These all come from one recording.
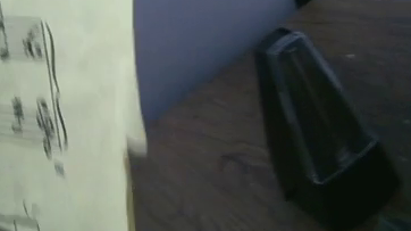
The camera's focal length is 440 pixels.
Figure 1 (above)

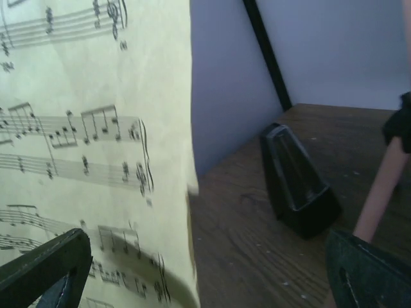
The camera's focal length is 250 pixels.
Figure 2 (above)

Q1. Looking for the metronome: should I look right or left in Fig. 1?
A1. Right.

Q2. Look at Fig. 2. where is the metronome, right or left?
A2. Right.

